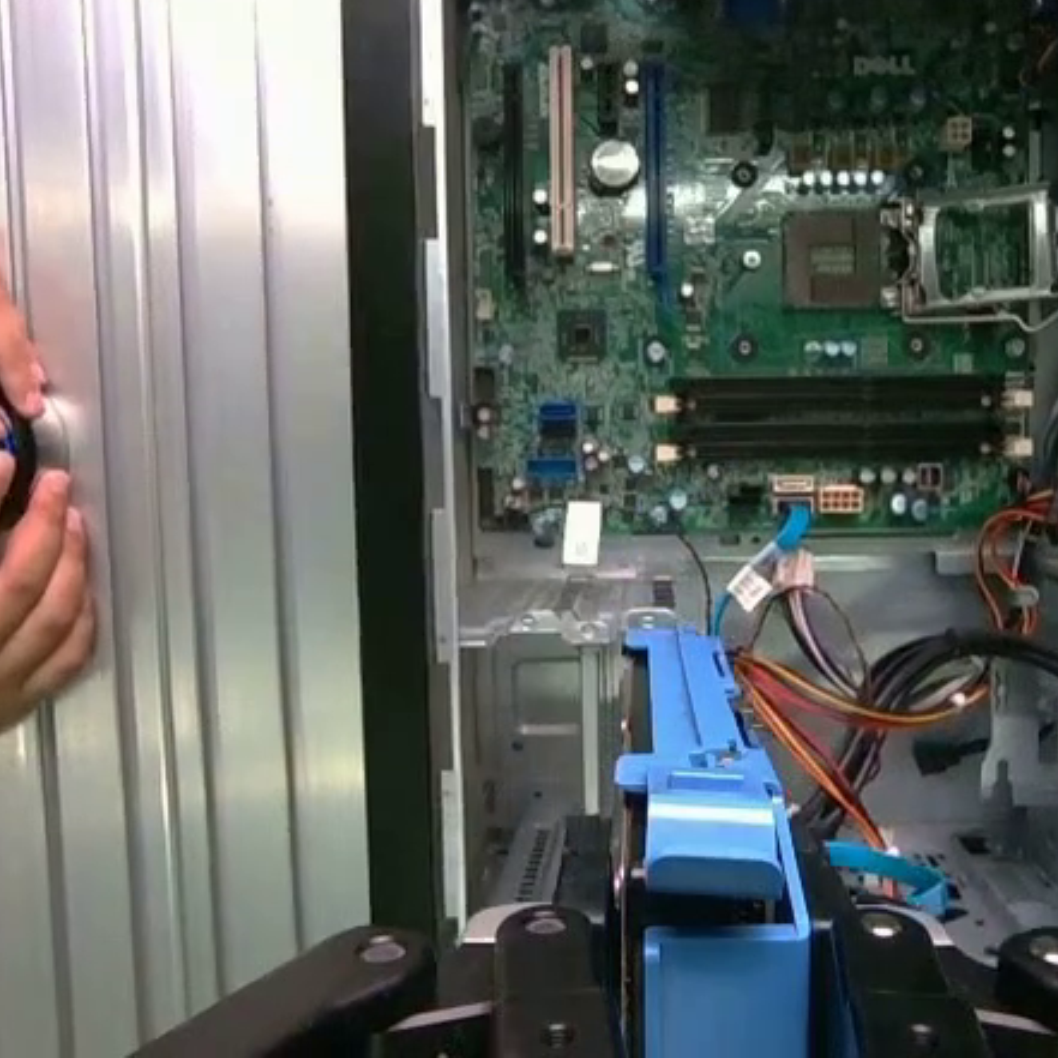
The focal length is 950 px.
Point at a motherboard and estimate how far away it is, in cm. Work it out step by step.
Pixel: (764, 260)
Edge pixels: (759, 8), (759, 531)
Apparent span = 531 - 8 = 523 px
Real span: about 22.8 cm
Distance = focal length * real span / apparent span = 950 * 22.8 / 523 = 41.4 cm
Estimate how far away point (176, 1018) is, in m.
0.46
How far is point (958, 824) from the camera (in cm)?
44.2
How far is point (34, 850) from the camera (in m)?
0.45
